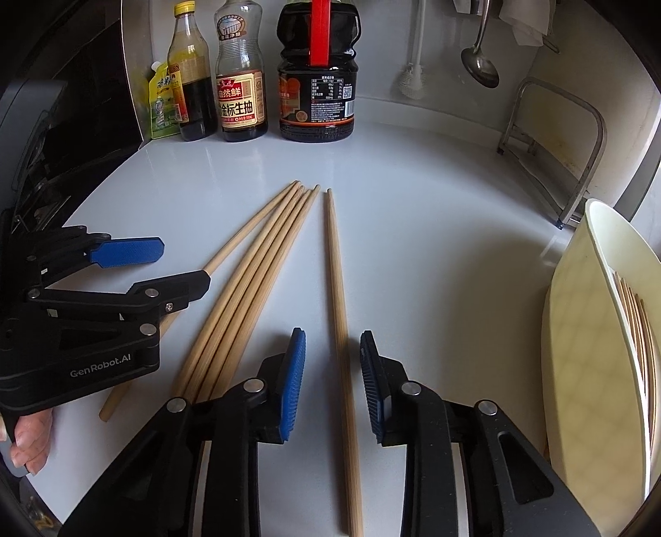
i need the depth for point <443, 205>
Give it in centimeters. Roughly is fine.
21

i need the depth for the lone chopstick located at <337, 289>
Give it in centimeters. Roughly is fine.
15

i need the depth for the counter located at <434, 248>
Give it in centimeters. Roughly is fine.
18

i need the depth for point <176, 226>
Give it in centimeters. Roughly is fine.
19

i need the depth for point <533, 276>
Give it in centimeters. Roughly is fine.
17

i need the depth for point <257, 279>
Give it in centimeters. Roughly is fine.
15

